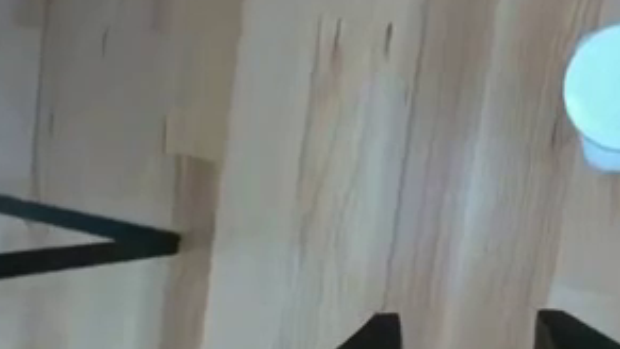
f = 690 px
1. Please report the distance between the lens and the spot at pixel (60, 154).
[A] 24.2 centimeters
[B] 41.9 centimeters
[B]
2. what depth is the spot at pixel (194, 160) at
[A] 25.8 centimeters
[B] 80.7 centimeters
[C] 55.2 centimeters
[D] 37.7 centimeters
[D]
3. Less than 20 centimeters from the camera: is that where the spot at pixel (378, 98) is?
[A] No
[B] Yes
[A]
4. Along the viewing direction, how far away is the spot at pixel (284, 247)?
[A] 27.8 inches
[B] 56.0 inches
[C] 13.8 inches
[C]
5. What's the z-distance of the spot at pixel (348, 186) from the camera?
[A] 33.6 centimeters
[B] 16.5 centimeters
[A]
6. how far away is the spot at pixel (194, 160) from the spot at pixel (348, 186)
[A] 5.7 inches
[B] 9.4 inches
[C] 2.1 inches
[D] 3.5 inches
[D]
